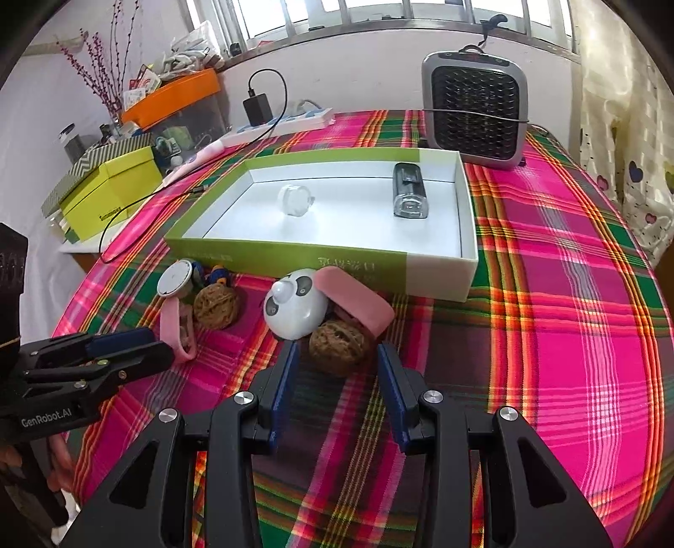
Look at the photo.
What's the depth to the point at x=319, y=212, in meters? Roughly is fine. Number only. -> 0.22
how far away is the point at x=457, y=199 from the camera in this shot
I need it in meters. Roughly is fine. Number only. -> 0.20
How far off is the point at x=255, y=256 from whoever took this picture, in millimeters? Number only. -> 170
